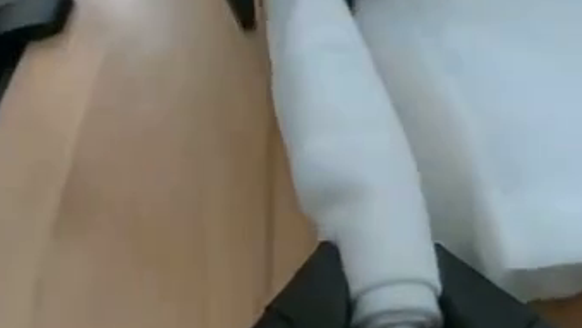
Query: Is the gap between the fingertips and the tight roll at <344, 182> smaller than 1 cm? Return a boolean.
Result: false
